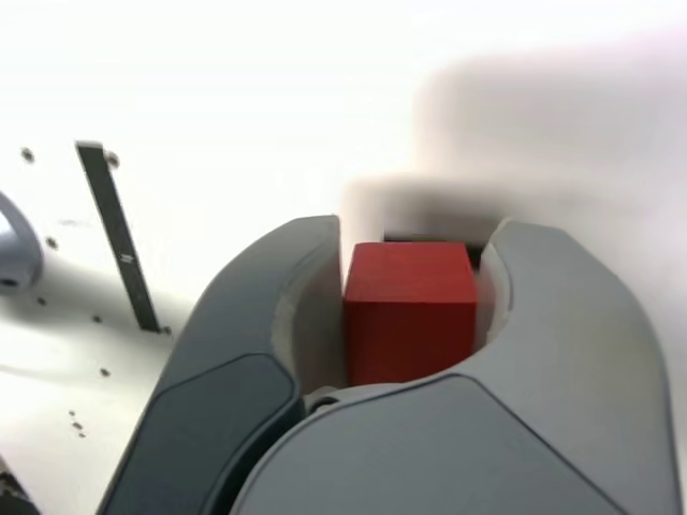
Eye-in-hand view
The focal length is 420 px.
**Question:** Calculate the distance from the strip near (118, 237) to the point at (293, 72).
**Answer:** 17.1cm.

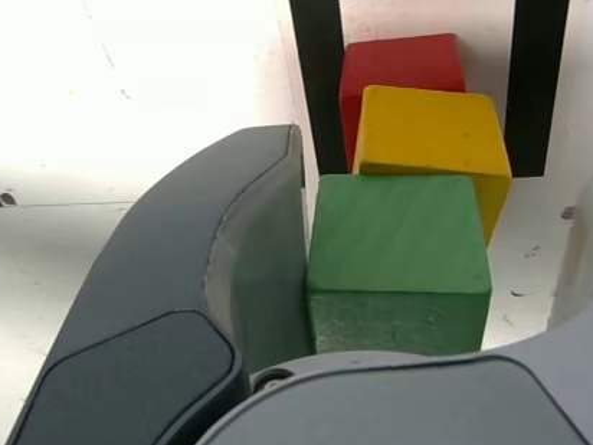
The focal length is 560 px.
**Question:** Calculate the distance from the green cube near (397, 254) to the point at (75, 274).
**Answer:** 25.0cm.

